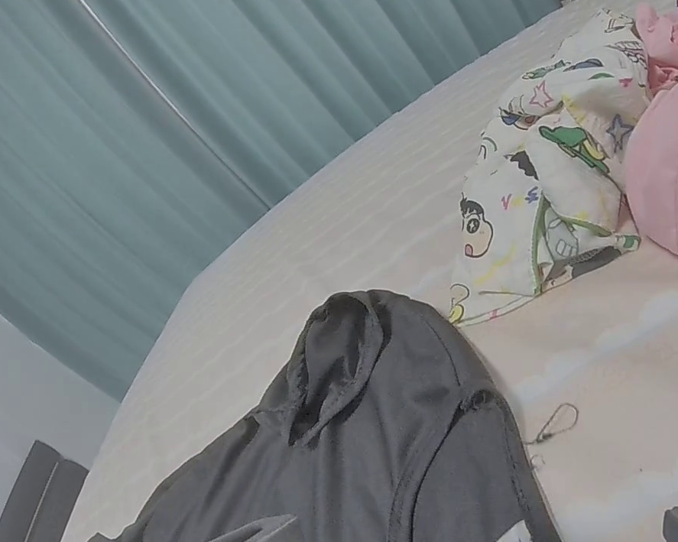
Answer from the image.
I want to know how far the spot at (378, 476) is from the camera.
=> 0.209m from the camera.
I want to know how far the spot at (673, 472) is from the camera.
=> 0.100m from the camera.
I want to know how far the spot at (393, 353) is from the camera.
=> 0.270m from the camera.
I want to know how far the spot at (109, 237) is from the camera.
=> 1.820m from the camera.
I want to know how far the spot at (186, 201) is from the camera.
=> 1.701m from the camera.
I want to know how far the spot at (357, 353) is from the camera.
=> 0.295m from the camera.
